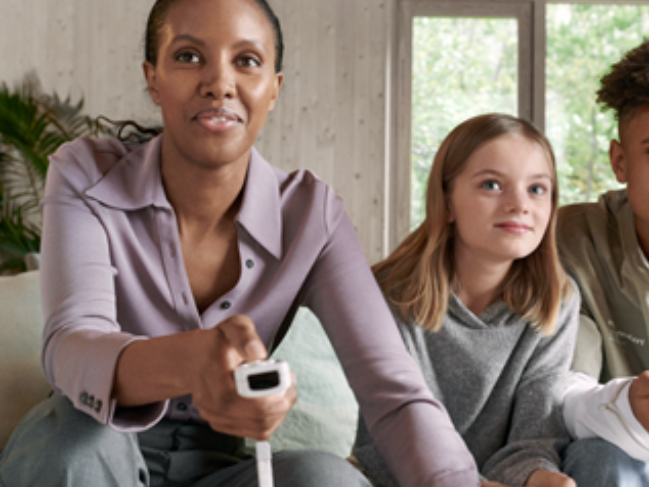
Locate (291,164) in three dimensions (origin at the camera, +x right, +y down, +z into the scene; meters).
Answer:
(-0.14, -0.36, 4.48)

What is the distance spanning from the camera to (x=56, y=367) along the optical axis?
41.3 inches

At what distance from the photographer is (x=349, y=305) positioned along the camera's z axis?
3.98 feet

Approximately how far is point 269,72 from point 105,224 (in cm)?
28

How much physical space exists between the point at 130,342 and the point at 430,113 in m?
3.69

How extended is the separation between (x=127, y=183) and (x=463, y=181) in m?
0.45

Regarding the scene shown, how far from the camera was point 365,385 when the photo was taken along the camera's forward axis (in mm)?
1146

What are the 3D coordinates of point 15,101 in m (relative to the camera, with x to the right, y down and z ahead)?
(-1.18, -0.55, 3.95)

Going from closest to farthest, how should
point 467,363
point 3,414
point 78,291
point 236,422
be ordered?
point 236,422 → point 78,291 → point 467,363 → point 3,414

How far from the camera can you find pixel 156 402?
3.24 ft

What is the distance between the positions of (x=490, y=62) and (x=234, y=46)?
11.5ft

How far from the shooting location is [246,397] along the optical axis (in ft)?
2.69

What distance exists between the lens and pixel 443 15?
4.54 metres

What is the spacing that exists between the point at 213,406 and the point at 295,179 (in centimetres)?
55

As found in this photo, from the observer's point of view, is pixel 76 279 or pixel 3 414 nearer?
pixel 76 279

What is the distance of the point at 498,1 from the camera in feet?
14.8

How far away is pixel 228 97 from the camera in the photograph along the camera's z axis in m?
1.20

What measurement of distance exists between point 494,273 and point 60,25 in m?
3.70

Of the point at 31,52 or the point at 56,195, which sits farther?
the point at 31,52

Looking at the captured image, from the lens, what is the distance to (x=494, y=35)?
4.53 metres

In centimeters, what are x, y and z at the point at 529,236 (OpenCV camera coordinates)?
(28, -1, 131)

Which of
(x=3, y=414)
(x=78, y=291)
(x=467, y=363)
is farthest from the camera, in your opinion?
(x=3, y=414)

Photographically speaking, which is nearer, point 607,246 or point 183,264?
point 183,264
